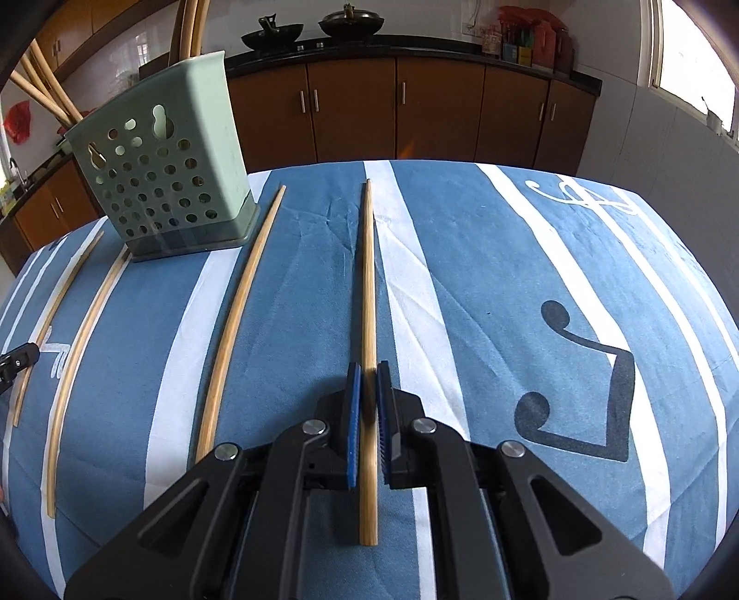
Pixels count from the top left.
Question: Tell me which of point (486, 418) and point (136, 311) is more distant from the lens.
Answer: That's point (136, 311).

Question: Report the point-to-point distance between point (136, 311) and point (221, 111).
Answer: Best guess: 15.3 centimetres.

Question: Which has more distance from the camera: point (316, 179) or point (308, 463)?
Answer: It's point (316, 179).

Question: What's the range from the camera to point (355, 112)?
Answer: Its depth is about 106.5 centimetres.

Question: Could you check if point (324, 195) is closer to the camera than 10 centimetres?
Answer: no

